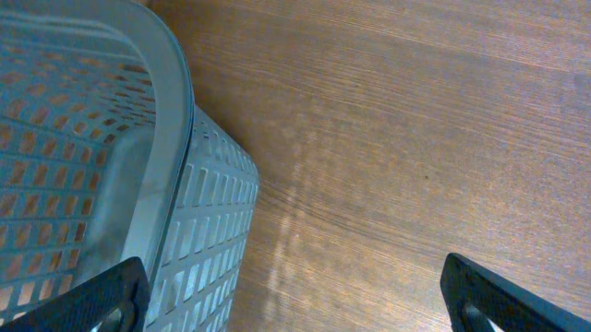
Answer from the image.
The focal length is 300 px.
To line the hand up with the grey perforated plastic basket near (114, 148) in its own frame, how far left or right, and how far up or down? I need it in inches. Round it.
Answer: 11 in to the left and 4 in down
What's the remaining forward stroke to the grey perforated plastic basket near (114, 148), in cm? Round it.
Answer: ~33 cm
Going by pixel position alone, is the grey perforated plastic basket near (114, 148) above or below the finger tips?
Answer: above
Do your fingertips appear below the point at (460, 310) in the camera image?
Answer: no
